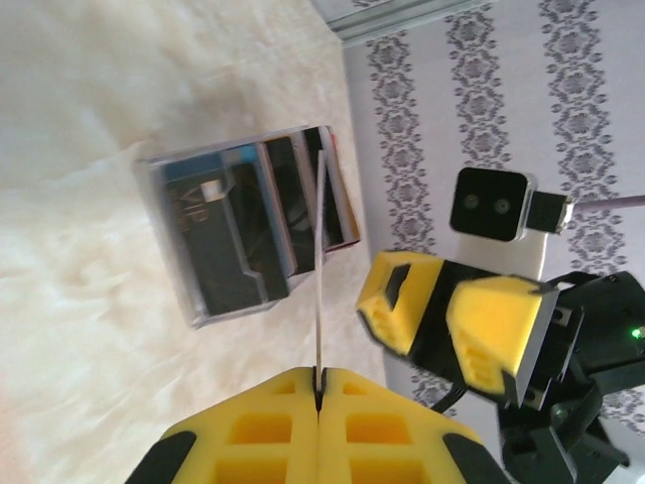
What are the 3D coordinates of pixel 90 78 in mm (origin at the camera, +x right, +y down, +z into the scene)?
(-113, -84, 197)

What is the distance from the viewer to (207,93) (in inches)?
11.45

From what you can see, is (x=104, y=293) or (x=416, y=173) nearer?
(x=104, y=293)

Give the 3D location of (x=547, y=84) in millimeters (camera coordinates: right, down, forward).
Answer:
(353, -246, 598)

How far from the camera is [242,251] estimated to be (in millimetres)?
237

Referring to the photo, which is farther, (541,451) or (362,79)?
(362,79)

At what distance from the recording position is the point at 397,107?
2.240ft

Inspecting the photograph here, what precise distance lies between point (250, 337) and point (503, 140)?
1.738 ft

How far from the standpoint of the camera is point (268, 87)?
0.39 meters

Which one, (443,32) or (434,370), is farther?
(443,32)

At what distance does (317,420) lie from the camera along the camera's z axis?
6.7 cm

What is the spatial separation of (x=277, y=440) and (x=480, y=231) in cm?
20.4

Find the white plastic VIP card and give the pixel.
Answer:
(320, 263)

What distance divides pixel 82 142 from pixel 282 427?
0.18 meters

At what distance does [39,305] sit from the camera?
16.2 cm

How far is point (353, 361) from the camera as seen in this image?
1.737ft

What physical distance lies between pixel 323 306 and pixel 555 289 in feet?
0.98

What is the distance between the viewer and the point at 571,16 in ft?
1.90

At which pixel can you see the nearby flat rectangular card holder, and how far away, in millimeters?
(242, 232), 234 millimeters
